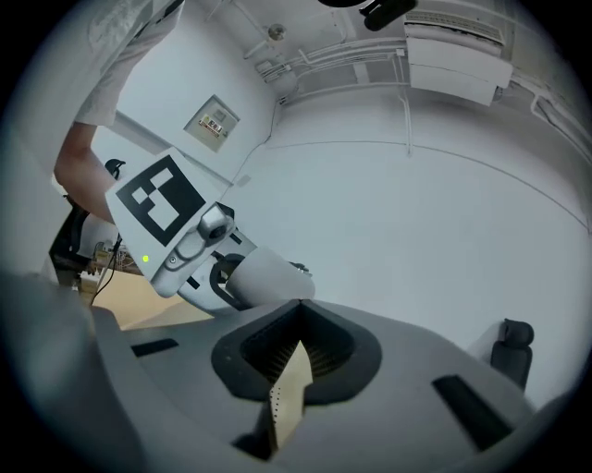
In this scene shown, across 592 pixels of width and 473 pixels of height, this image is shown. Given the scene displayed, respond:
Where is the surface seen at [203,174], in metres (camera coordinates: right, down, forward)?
(-1.078, -0.696, 1.358)

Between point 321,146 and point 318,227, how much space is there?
869 mm

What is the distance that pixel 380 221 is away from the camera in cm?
85.7

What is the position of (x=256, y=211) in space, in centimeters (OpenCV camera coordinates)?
(-43.9, -25.2, 144.9)

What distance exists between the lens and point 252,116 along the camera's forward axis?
1509 millimetres

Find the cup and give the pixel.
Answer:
[267, 274]

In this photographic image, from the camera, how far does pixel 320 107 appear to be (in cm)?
143.6

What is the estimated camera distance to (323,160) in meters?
1.211

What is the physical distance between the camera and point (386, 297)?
729 mm

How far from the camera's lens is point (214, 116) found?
3.872 ft

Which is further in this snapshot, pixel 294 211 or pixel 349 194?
pixel 294 211

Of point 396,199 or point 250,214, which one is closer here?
point 396,199

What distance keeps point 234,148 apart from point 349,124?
1.373 metres

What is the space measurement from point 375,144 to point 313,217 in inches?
33.59

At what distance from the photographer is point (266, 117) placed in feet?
5.464

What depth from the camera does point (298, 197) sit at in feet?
4.047

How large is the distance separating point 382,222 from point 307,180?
737 mm

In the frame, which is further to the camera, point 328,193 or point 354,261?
point 328,193
